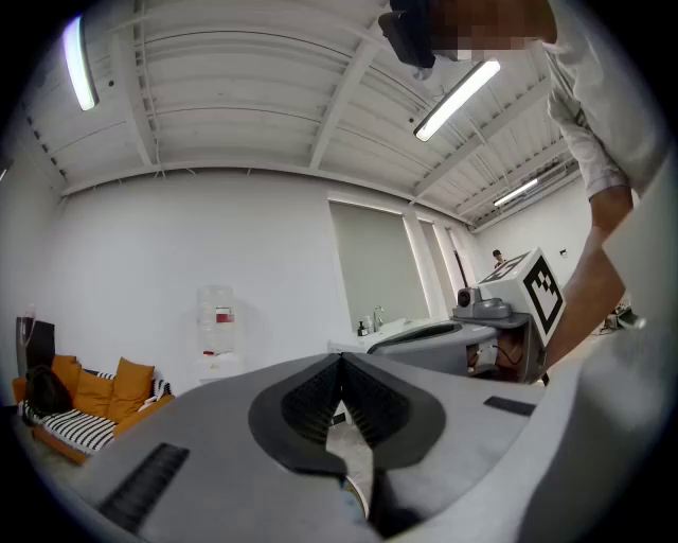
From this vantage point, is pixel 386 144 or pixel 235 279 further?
pixel 386 144

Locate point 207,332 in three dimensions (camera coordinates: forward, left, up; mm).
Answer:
(841, 875, -402)

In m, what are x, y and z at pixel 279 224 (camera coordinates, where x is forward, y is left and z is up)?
(1.607, 0.644, 0.507)

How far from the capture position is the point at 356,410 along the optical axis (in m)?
0.082

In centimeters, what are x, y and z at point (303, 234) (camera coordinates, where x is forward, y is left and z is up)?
(168.7, 39.1, 40.1)

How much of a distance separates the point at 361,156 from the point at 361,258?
145.5cm

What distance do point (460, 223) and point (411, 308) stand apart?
350.7 centimetres

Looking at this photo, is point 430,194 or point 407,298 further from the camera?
point 430,194

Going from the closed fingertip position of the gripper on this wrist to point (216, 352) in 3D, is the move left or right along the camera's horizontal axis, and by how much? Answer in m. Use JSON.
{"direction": "left", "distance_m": 0.825}

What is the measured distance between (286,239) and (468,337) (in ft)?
5.481

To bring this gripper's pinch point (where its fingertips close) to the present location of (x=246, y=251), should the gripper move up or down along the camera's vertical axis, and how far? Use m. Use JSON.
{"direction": "up", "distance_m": 0.241}

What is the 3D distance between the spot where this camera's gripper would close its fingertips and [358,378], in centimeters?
2.9

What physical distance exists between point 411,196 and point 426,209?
0.735 metres

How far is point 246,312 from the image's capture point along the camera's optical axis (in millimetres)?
1222

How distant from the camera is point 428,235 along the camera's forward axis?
3.040 meters

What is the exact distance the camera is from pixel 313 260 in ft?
5.360

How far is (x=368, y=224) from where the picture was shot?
231.7 centimetres

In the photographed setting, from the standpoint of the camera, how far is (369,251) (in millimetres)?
2128

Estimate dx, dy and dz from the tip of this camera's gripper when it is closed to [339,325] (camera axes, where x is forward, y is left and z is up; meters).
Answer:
(1.405, 0.008, -0.468)

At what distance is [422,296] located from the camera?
2311 mm

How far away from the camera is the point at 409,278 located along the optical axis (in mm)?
2307

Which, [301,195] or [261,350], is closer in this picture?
[261,350]

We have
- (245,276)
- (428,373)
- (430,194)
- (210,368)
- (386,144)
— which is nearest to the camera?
(428,373)

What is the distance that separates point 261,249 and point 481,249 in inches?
224.19

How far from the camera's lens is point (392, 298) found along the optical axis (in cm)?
203.6

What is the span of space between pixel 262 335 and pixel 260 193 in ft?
4.998

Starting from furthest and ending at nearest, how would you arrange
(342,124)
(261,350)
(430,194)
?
(430,194)
(342,124)
(261,350)
